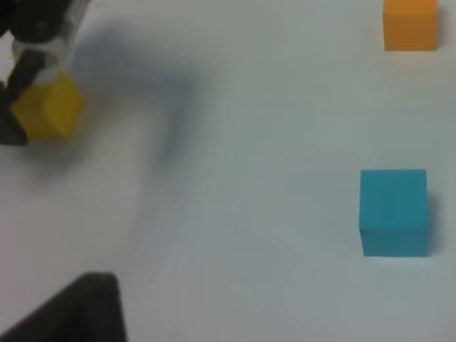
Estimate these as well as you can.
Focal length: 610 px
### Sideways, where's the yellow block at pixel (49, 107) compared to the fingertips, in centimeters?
left: 18.5

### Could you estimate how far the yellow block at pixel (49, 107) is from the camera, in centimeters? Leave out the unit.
44.4

